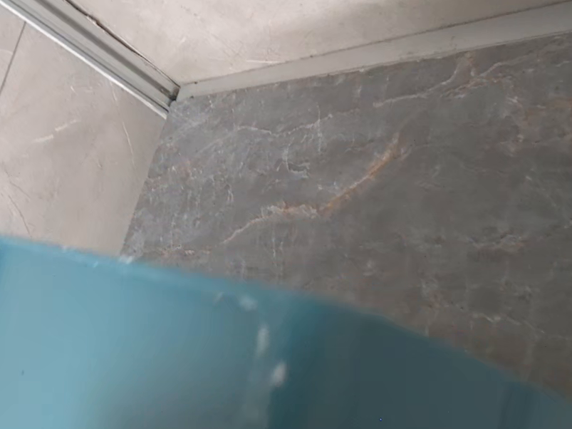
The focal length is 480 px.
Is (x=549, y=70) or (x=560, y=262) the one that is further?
(x=549, y=70)

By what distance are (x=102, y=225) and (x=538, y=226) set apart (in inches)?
20.28

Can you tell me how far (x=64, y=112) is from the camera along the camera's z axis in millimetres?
582

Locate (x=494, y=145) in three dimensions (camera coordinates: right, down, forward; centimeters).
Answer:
(12.3, -3.6, 31.9)

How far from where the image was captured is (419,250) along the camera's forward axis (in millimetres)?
322

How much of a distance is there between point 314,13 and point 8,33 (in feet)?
1.16

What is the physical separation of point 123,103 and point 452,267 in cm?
49.0

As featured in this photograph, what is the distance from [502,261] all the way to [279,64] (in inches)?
11.85

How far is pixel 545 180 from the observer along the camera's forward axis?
29.3 cm

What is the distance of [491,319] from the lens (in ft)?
0.92

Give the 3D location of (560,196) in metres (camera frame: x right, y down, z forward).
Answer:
(0.145, -0.006, 0.285)

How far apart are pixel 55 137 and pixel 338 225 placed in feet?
1.30

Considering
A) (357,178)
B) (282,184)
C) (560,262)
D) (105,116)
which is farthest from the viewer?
(105,116)

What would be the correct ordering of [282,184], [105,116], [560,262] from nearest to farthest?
[560,262]
[282,184]
[105,116]

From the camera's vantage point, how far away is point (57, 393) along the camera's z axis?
0.382ft

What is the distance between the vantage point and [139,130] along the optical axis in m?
0.66

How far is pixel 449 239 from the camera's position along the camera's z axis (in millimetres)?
313

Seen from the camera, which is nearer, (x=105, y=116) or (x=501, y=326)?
(x=501, y=326)

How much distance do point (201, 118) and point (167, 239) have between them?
136mm

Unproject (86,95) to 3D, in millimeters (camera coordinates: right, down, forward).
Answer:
(-256, -138, 602)

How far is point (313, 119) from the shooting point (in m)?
0.43

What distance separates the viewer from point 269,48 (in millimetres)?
500
